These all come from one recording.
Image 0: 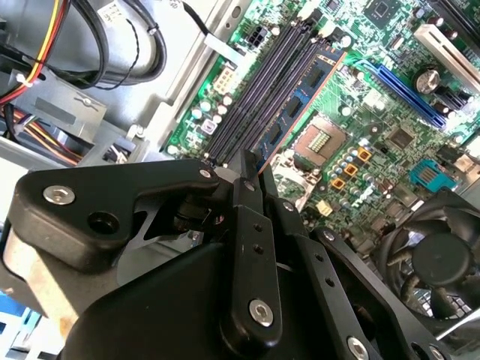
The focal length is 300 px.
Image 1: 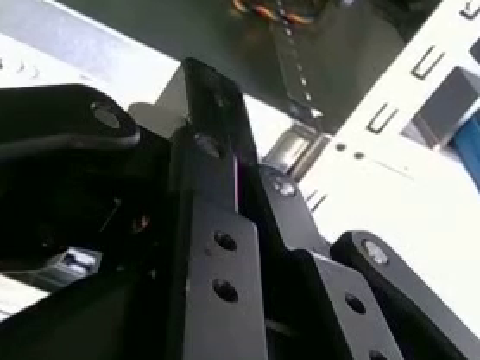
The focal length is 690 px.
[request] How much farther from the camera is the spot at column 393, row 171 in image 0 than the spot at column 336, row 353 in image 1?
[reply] 21.7 centimetres
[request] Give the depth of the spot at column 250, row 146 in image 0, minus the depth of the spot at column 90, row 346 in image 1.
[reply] 19.4 centimetres
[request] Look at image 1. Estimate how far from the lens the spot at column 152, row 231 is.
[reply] 10.1 centimetres
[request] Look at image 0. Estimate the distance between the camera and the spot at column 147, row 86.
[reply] 25.5 centimetres
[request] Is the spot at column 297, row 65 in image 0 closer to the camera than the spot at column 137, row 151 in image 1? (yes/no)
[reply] no
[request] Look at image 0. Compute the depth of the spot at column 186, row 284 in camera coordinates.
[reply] 7.1 centimetres
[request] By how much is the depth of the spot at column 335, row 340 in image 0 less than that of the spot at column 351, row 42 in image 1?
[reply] 18.3 centimetres
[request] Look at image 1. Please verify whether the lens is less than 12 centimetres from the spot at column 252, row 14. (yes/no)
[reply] no
